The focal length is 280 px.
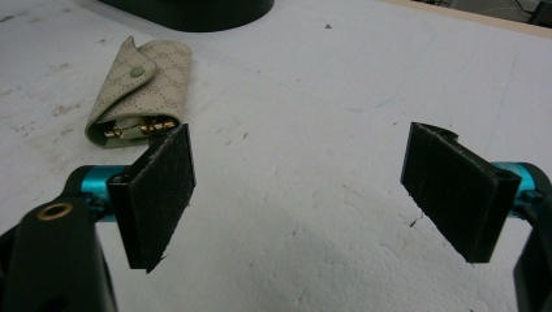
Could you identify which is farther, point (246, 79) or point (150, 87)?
point (246, 79)

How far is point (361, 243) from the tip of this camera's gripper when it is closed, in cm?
6.1

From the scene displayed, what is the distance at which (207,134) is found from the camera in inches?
7.99

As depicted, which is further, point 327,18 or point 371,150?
point 327,18

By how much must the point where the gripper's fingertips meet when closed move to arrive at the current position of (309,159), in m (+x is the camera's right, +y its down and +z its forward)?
(0.013, -0.004, 0.071)

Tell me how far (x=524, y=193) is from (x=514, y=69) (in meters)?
0.226

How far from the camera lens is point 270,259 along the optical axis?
0.466 ft

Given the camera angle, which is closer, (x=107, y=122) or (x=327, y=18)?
(x=107, y=122)

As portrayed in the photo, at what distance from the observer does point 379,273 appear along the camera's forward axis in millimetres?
135

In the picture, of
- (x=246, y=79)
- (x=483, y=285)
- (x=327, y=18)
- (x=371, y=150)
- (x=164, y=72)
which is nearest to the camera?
(x=483, y=285)

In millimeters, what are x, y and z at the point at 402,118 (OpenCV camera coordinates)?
(92, -27, 204)

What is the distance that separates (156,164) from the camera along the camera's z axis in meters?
0.080

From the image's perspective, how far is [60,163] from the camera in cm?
19.2

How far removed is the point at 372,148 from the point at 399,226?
2.21 inches

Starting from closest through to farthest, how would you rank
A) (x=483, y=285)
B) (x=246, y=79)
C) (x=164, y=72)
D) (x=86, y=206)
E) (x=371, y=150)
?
(x=86, y=206) < (x=483, y=285) < (x=371, y=150) < (x=164, y=72) < (x=246, y=79)

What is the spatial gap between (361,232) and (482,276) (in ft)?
0.187

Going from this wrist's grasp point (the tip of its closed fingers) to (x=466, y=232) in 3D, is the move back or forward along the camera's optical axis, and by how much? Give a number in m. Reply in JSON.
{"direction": "back", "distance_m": 0.034}

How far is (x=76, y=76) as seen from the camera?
0.263m

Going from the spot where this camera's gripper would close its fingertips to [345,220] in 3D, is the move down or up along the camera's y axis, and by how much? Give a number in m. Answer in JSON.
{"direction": "down", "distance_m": 0.029}

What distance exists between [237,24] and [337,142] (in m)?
0.198

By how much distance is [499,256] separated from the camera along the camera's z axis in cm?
13.7

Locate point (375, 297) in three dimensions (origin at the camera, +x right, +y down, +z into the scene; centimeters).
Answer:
(4.6, 6.4, 12.8)

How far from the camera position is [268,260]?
14.1 cm

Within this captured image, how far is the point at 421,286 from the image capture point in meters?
0.130

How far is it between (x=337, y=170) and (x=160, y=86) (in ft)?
0.453

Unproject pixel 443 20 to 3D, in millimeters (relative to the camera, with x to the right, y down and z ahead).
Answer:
(180, -146, 302)

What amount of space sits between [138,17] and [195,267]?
327 millimetres
